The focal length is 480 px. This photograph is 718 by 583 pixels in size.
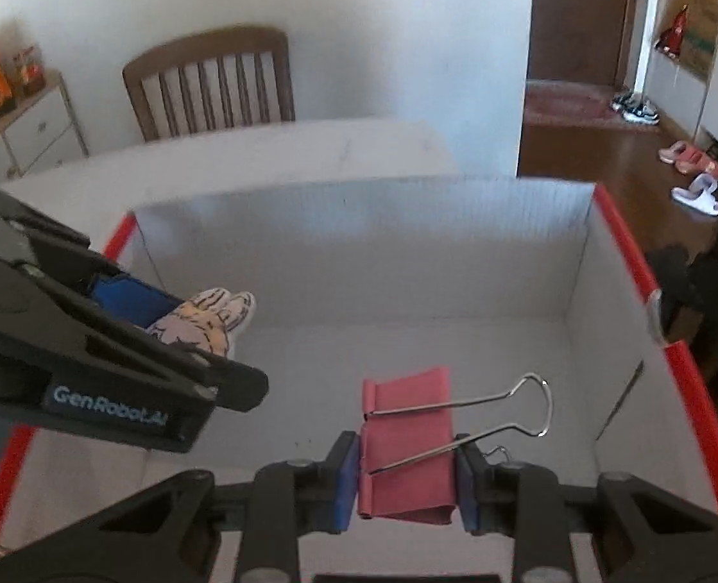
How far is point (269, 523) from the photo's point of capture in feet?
0.230

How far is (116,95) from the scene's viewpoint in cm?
116.7

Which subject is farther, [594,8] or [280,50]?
[594,8]

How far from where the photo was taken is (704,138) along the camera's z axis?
6.095ft

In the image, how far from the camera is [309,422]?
269 millimetres

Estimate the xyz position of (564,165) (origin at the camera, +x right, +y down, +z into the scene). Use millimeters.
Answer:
(894, -574, 1926)

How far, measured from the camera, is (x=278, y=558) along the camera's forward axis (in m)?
0.060

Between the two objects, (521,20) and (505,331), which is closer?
(505,331)

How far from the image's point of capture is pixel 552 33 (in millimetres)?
2379

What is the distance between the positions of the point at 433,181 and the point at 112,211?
1.320 feet

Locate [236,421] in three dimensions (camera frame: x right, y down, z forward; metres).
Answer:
(-0.075, 0.077, 0.274)

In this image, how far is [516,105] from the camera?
3.913ft

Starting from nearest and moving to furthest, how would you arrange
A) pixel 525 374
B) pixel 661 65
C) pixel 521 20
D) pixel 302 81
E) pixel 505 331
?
1. pixel 525 374
2. pixel 505 331
3. pixel 521 20
4. pixel 302 81
5. pixel 661 65

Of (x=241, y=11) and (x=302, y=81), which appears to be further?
(x=302, y=81)

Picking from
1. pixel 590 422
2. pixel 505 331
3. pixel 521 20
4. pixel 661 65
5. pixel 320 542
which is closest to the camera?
pixel 320 542

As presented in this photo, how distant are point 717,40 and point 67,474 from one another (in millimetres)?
2595

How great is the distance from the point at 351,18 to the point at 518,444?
111.9 cm

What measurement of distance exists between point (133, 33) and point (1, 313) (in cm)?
130.8

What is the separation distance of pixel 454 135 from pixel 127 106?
3.096 feet

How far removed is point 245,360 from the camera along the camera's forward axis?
0.308m

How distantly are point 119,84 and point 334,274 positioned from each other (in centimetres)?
123.8

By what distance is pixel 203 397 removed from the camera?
114mm

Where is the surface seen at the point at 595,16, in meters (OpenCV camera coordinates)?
(1.348, -1.694, 2.265)
